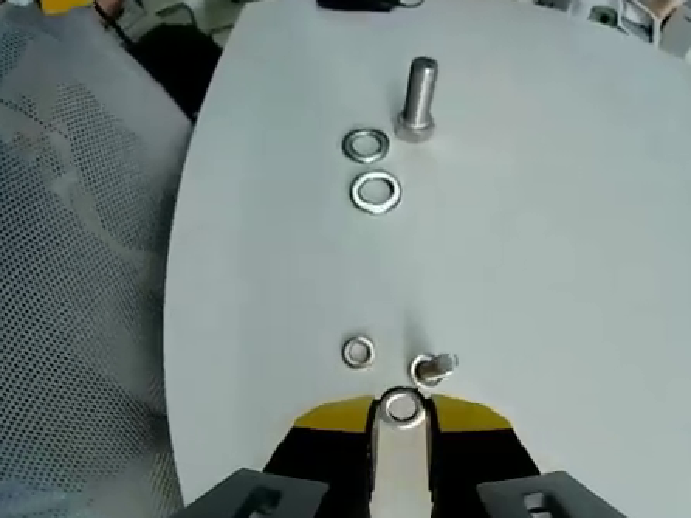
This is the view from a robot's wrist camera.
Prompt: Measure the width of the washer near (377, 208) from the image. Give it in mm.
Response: Probably around 34 mm.

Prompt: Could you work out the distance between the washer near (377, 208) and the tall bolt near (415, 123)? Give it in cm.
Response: They're about 7.6 cm apart.

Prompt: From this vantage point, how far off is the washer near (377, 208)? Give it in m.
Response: Around 0.217 m.

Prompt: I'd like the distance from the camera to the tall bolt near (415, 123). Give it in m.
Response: I'd say 0.235 m.

